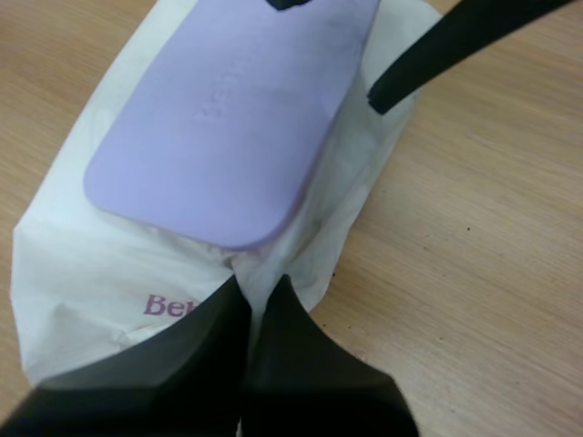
**Question:** Between the wooden worktop at <492, 256> and the lavender lid at <229, 119>, how far is it, in cm? Format: JSON
**Answer:** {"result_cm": 14.5}

**Question:** Between the spot at pixel <121, 238> and the spot at pixel <444, 174>, how far is it, in cm? Format: JSON
**Answer:** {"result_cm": 16.4}

**Question:** Between the spot at pixel <60, 108> and the spot at pixel <161, 362>, how far is it, in cm? Format: JSON
**Answer:** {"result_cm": 21.5}

**Question:** Between the spot at pixel <90, 125> and the spot at pixel <101, 51>, how far is it, in cm? Format: JSON
**Answer:** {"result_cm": 13.4}

**Question:** From the camera, how far is the lavender lid at <229, 119>, in cm? Format: JSON
**Answer:** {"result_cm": 11.5}

**Question:** Work out which of the spot at pixel <161, 362> and the wooden worktop at <492, 256> is closer to the camera. Format: JSON
**Answer:** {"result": "spot at pixel <161, 362>"}

